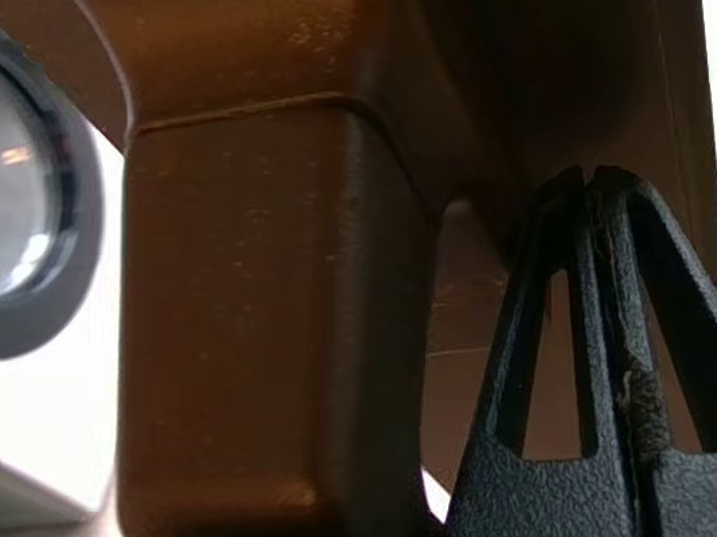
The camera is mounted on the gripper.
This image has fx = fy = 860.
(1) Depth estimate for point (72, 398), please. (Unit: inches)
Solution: Looks like 50.8 inches.
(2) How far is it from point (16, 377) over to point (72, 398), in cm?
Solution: My estimate is 10.1 centimetres.
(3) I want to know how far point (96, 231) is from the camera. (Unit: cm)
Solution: Its depth is about 128.2 centimetres.
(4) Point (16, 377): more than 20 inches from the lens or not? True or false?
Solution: True.
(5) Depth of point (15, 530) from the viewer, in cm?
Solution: About 132.4 centimetres from the camera.
